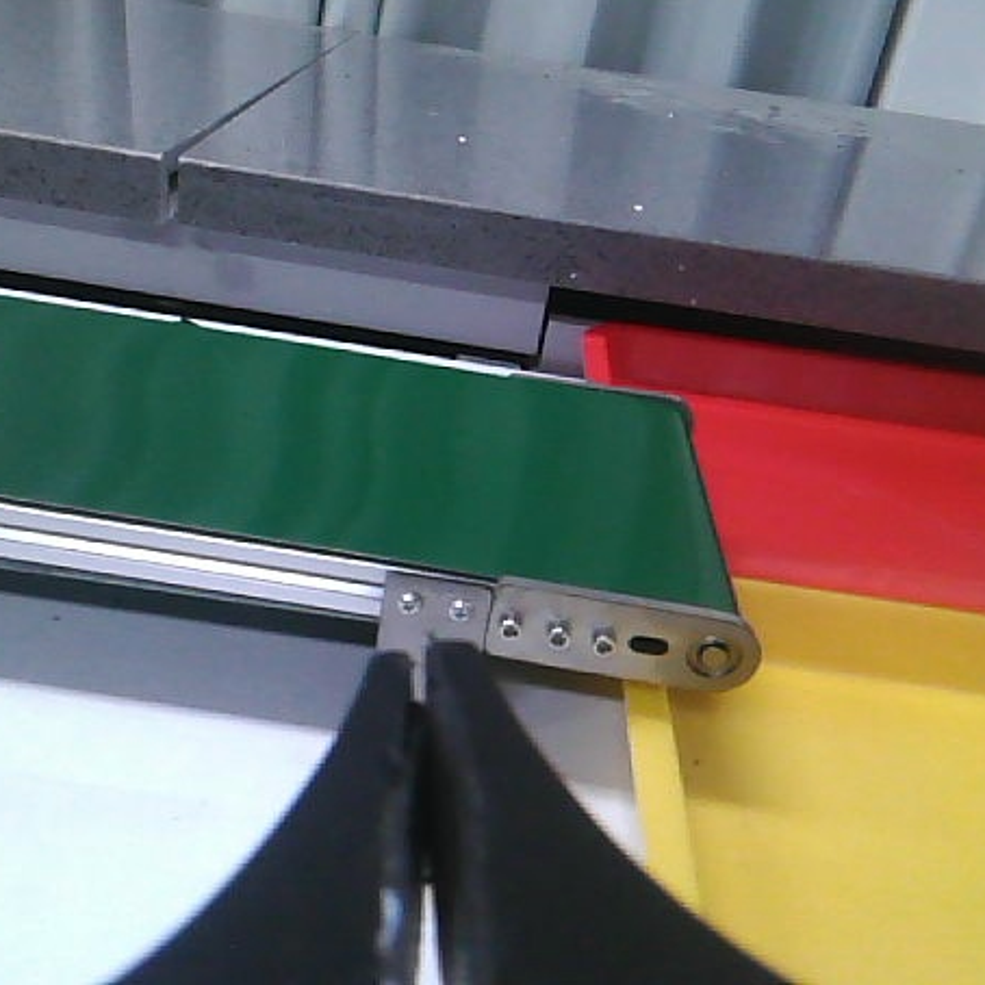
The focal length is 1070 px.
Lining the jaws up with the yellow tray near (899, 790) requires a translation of 0.157 metres to the right and 0.164 metres down.
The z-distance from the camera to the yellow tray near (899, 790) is 0.358 metres.
